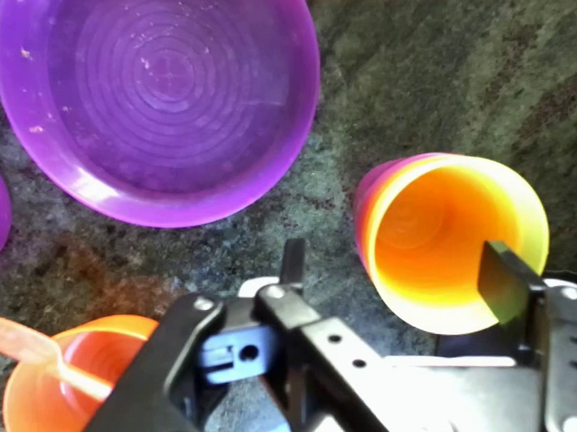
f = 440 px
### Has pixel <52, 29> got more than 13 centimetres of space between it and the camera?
yes

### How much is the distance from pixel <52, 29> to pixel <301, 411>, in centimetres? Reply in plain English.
The distance is about 27.5 centimetres.

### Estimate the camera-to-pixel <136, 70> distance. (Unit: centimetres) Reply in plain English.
Pixel <136, 70> sits about 27.8 centimetres away.

